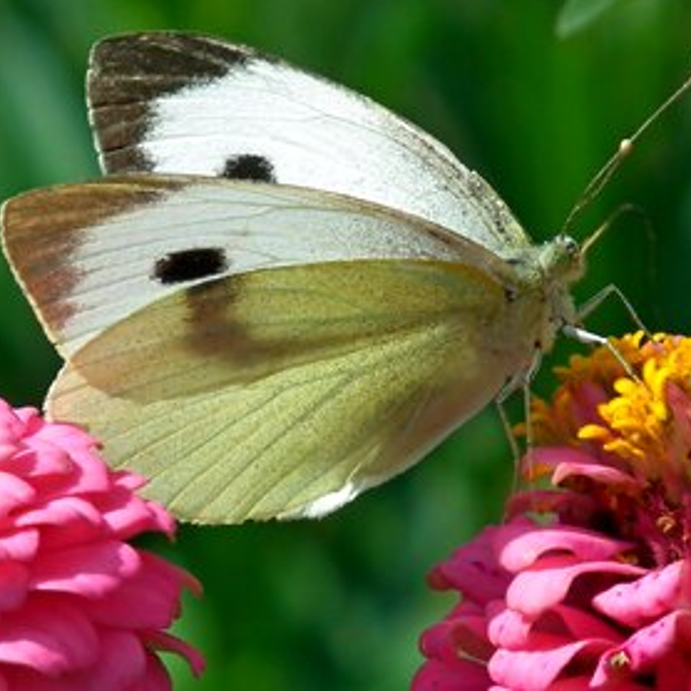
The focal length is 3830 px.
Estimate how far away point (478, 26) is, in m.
0.329
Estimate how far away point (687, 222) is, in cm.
33.5
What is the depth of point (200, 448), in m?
0.236
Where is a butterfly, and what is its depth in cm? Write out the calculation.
Location: (274, 282)
Edge pixels: (6, 202), (533, 371)
Size in pixels = sqrt((533 - 6)^2 + (371 - 202)^2) = 553 px
Real size: about 3.5 cm
Depth = focal length * real size / size in pixels = 3830 * 3.5 / 553 = 24.2 cm
